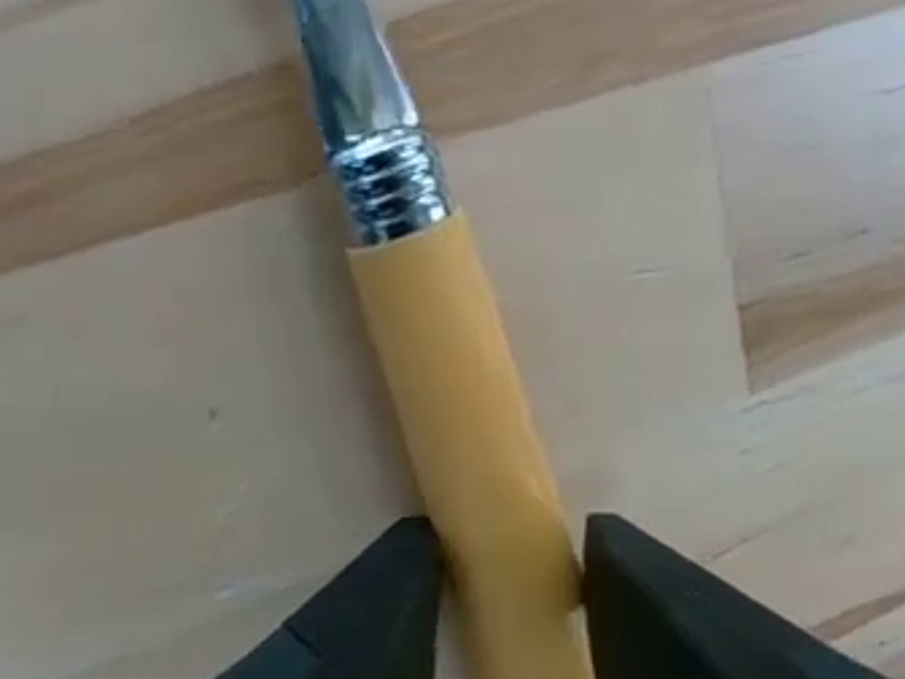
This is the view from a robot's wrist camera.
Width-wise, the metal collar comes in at 1.0 cm.
